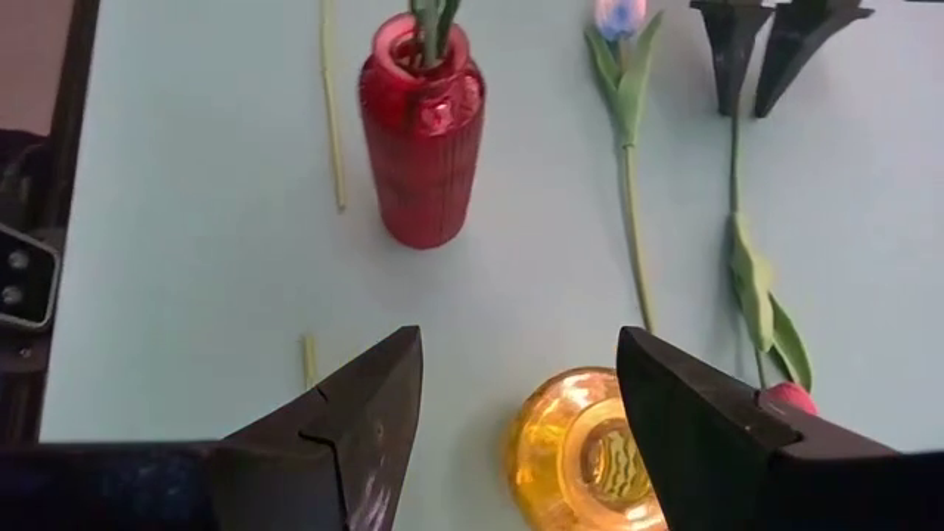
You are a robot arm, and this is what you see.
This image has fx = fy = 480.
the yellow vase located at [578, 477] separation from fingertips ... 8.0 cm
the stem located at [627, 148] distance from fingertips ... 25.4 cm
L/R of the broad leaf located at [630, 89] w.r.t. gripper ... Right
the red vase located at [421, 103] distance (gripper tips) ... 10.6 cm
fingertip plane to the broad leaf located at [630, 89] ... 24.9 cm
